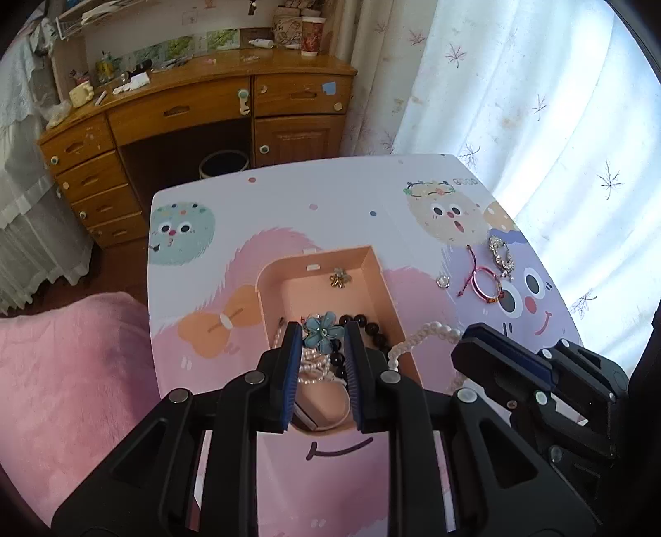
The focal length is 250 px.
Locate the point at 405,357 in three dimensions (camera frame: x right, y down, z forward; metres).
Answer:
(0.078, 0.096, 0.225)

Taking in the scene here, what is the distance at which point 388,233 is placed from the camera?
35.9cm

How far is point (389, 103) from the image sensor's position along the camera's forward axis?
60.4 cm

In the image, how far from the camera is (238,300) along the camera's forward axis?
0.895 feet

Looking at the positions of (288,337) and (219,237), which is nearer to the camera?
(288,337)

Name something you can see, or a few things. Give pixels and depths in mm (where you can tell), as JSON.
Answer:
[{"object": "pink tray", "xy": [379, 283], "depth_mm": 266}, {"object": "wooden desk", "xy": [207, 103], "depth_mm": 619}, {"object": "pink blanket", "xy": [70, 372]}, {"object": "small gold flower", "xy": [340, 279], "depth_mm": 297}, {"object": "black bead bracelet", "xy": [372, 329]}, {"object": "white curtain", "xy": [558, 103]}]

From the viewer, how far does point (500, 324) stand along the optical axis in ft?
0.974

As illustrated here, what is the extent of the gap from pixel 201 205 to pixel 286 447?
1.099 ft

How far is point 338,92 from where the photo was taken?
73.0 centimetres

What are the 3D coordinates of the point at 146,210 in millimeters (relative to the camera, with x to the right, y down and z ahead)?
(-737, -203, 851)

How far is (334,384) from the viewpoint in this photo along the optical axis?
9.22 inches

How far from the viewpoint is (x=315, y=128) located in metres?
0.835

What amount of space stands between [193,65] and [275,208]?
797 millimetres

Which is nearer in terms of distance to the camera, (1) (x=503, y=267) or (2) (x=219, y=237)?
(2) (x=219, y=237)

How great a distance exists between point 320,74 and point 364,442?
35.36 inches

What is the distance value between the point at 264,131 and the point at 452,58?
2.092 ft

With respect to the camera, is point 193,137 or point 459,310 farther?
point 193,137

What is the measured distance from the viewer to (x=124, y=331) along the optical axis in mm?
381
